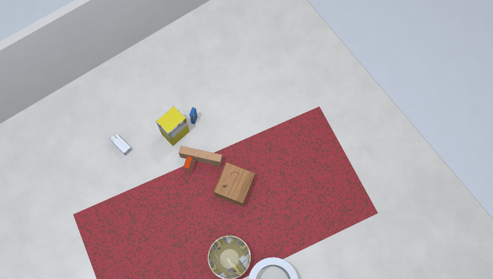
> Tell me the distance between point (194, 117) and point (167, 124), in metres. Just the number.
0.09
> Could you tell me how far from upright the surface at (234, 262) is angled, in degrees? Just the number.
89
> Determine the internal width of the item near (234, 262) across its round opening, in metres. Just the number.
0.09
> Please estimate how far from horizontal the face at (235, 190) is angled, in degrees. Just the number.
0
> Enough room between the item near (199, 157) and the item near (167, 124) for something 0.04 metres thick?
nope
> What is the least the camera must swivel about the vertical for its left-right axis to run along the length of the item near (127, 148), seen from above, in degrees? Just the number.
44
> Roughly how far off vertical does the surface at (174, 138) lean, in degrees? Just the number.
0
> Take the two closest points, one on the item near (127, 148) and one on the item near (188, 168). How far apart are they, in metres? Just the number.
0.14
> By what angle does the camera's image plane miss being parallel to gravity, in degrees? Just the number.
72
